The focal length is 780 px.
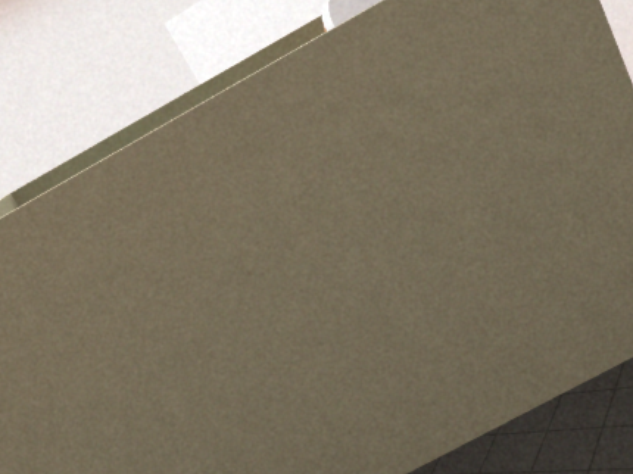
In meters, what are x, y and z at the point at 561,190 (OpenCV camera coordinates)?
(0.119, -0.022, 0.377)

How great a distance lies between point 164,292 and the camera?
1.238ft

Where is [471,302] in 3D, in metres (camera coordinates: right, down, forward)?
(0.078, 0.033, 0.389)

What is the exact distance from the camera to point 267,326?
0.385 metres

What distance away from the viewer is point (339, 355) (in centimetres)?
39.2

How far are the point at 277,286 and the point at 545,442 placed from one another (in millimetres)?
153

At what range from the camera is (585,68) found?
1.187 ft

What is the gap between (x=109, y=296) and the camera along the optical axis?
37.6cm

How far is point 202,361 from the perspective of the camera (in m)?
0.388

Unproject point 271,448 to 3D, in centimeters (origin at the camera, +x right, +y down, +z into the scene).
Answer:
(-2.4, 11.1, 40.4)

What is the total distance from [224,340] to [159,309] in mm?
35

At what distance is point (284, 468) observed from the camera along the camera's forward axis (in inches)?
16.04

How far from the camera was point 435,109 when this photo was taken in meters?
0.362

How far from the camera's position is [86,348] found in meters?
0.382
